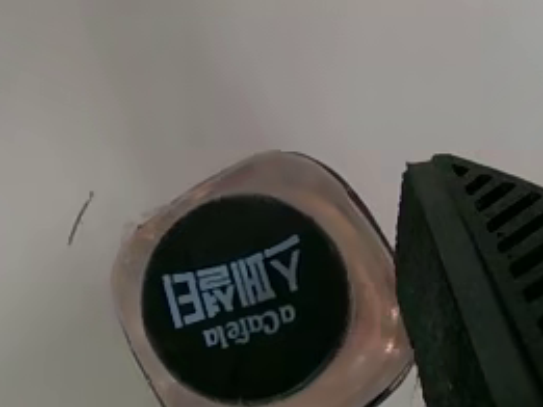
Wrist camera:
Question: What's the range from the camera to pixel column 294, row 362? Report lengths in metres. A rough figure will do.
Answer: It's roughly 0.15 metres from the lens.

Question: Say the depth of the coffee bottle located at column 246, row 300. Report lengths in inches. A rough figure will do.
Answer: Its depth is about 6 inches.

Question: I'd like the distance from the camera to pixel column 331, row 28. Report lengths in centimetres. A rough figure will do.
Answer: Roughly 33 centimetres.

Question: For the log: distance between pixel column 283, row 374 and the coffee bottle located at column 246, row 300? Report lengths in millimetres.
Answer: roughly 15 millimetres

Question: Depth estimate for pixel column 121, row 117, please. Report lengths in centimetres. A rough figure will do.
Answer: Roughly 33 centimetres.

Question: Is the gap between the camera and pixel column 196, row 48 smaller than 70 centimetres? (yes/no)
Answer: yes

